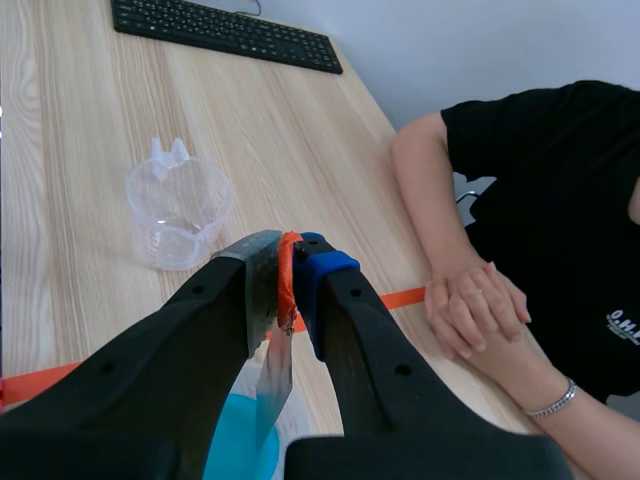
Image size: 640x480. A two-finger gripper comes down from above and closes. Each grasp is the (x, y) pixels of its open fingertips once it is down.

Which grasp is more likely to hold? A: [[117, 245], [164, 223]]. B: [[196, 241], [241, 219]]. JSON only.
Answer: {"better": "A", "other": "finger_hits_object"}

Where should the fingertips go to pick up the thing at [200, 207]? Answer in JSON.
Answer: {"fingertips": [[115, 245], [162, 219]]}

